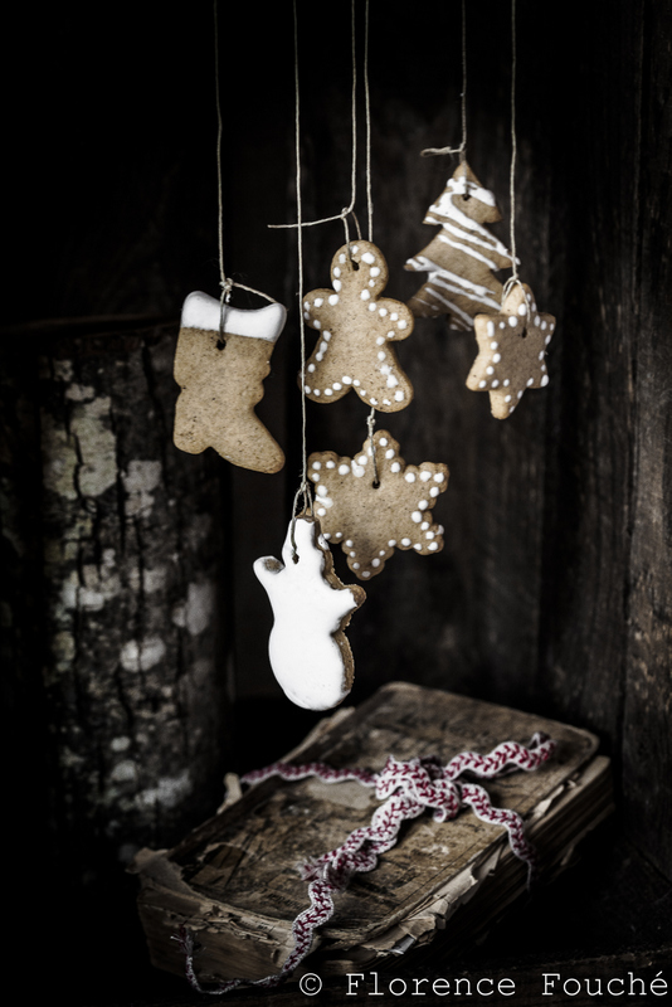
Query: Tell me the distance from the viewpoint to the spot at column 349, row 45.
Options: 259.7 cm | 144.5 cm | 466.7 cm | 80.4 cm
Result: 80.4 cm
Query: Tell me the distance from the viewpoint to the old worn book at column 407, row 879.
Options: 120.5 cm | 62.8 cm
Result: 62.8 cm
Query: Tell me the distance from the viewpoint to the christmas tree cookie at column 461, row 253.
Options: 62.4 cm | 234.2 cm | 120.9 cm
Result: 62.4 cm
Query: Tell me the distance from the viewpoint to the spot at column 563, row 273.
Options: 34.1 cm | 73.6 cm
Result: 73.6 cm
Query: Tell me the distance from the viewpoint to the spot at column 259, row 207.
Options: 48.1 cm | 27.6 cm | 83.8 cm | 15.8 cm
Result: 83.8 cm
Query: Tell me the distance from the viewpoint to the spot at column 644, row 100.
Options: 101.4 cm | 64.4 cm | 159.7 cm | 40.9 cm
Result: 64.4 cm
